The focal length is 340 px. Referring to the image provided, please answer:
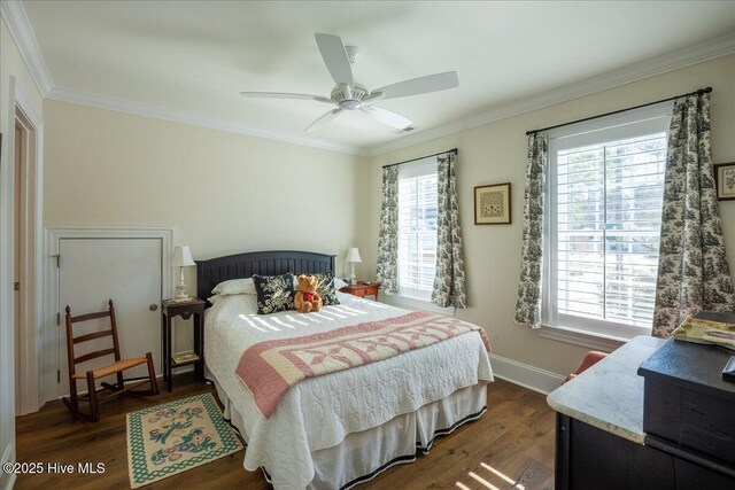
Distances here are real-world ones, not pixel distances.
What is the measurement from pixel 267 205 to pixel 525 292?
9.61ft

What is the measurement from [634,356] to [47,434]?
358 cm

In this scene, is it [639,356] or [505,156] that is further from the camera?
[505,156]

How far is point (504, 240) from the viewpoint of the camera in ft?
11.0

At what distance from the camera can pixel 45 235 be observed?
2818mm

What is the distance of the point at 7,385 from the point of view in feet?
6.08

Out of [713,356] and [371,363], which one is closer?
[713,356]

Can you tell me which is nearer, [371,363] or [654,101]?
[371,363]

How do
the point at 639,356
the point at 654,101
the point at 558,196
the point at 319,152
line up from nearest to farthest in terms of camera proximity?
1. the point at 639,356
2. the point at 654,101
3. the point at 558,196
4. the point at 319,152

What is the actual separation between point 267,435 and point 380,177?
145 inches

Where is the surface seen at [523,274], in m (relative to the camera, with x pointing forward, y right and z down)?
(3.09, 1.41, 0.27)

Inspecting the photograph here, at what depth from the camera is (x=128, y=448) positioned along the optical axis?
7.32 ft

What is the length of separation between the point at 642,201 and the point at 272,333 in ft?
9.54

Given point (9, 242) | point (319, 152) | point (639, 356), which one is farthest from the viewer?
point (319, 152)

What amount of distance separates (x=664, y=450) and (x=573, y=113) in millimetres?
2811

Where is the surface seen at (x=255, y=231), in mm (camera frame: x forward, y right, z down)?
(3955, -1302, -160)

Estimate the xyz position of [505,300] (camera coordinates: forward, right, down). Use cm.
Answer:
(336, 137, 54)

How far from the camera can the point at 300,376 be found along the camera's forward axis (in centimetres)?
175

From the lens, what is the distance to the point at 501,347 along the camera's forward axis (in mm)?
3412

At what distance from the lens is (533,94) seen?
304 centimetres

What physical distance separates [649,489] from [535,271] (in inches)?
91.0

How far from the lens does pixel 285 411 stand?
171 cm

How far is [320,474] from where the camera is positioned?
180 cm
